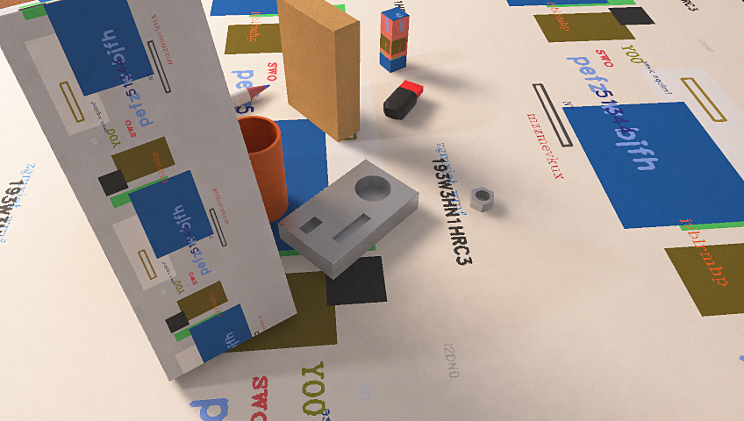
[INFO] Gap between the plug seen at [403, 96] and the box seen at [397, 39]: 4 centimeters
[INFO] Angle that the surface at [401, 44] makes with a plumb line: 0 deg
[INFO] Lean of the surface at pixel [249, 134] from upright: 1 deg
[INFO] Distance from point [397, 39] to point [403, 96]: 7 centimeters
